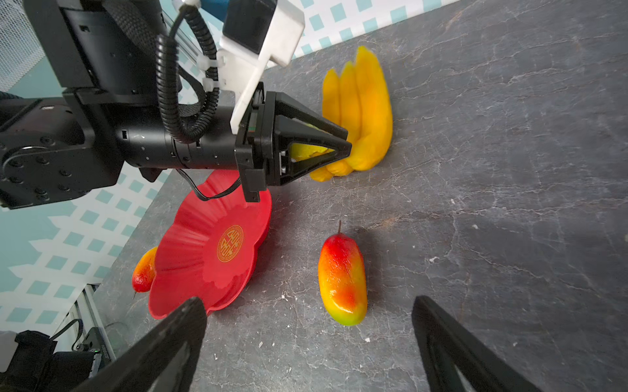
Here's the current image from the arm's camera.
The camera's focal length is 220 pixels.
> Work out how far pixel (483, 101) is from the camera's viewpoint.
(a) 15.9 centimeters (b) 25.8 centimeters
b
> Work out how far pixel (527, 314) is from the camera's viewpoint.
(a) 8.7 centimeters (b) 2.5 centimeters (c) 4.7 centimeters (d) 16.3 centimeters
d
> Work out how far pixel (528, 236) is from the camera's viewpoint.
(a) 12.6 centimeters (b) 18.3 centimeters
b
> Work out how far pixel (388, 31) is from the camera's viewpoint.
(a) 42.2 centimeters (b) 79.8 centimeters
a
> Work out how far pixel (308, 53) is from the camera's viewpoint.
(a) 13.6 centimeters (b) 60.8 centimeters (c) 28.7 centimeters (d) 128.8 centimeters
b
